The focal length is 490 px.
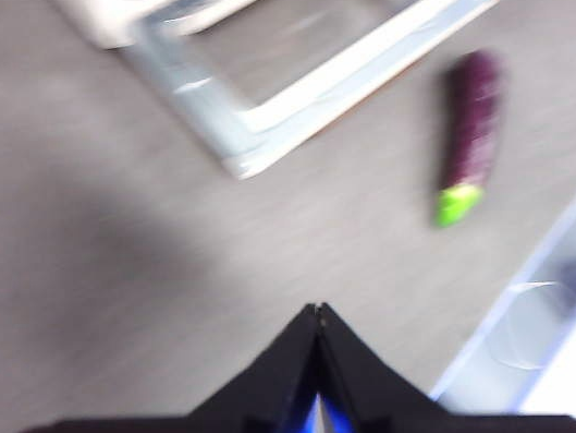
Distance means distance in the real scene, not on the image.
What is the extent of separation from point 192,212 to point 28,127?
144mm

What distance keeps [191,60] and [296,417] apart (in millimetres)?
350

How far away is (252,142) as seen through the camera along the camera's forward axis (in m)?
0.362

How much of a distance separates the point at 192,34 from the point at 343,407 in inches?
16.42

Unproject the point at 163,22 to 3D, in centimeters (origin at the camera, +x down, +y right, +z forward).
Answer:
(-15.6, -9.9, 40.6)

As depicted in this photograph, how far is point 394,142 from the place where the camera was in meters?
0.430

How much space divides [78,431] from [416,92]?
1.452 feet

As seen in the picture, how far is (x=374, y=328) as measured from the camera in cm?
36.3

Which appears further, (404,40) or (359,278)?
(404,40)

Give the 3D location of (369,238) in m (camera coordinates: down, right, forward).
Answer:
(0.017, 0.065, 0.391)

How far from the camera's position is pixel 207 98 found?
0.377 m

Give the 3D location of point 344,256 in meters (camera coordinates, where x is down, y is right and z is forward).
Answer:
(0.031, 0.044, 0.383)

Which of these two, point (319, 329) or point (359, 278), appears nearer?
point (319, 329)

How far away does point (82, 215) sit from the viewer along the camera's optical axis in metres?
0.374

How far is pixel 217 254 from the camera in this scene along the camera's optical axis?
373mm

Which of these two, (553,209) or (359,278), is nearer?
(359,278)

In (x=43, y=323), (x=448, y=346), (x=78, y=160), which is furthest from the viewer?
(x=78, y=160)

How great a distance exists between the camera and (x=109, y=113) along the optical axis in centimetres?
41.1

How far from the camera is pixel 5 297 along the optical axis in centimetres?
34.6

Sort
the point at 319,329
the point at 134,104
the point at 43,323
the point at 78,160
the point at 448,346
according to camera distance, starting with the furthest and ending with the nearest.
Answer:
the point at 134,104 > the point at 78,160 > the point at 448,346 > the point at 43,323 > the point at 319,329

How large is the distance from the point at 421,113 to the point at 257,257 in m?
0.203

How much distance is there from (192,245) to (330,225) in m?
0.108

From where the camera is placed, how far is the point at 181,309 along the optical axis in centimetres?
35.4
